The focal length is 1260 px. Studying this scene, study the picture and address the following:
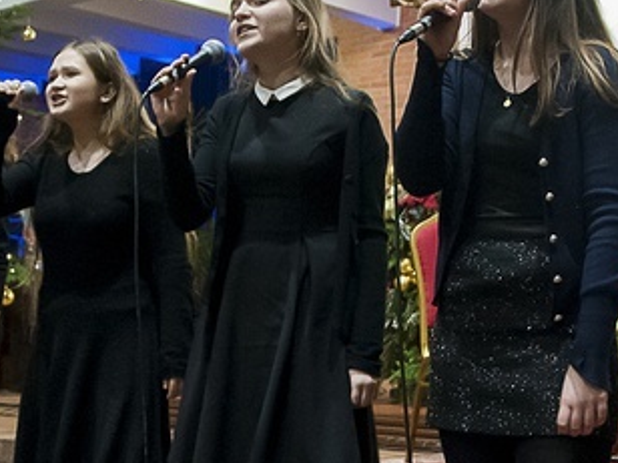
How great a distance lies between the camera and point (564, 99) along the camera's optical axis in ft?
6.41

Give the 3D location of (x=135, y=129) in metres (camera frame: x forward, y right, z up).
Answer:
(2.84, -0.39, 0.23)

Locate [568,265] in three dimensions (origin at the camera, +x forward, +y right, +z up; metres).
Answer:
(1.93, 0.40, -0.05)

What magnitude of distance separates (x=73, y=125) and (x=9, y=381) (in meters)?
6.33

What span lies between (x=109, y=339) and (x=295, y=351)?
2.07ft

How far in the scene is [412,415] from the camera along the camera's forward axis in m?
4.59

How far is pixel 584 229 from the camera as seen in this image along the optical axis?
1.95 m

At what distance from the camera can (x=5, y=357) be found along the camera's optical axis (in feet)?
29.6

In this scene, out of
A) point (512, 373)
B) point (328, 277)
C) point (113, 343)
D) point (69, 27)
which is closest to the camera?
point (512, 373)

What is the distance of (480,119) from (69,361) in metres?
1.20

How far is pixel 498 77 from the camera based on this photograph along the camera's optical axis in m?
2.08

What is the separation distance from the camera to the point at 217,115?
8.29 feet

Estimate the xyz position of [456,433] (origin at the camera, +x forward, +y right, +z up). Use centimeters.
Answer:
(203, 24, -33)

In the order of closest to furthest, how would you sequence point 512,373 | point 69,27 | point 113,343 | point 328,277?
point 512,373, point 328,277, point 113,343, point 69,27

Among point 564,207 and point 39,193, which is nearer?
point 564,207

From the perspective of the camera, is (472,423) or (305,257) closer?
(472,423)

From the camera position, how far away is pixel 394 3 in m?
6.52

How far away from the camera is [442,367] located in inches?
80.5

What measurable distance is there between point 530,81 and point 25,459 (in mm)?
1499

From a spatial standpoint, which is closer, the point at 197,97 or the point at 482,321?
the point at 482,321

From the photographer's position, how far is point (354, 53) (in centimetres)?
881

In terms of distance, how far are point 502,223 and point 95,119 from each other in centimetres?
119

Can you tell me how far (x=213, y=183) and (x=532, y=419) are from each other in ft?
2.97
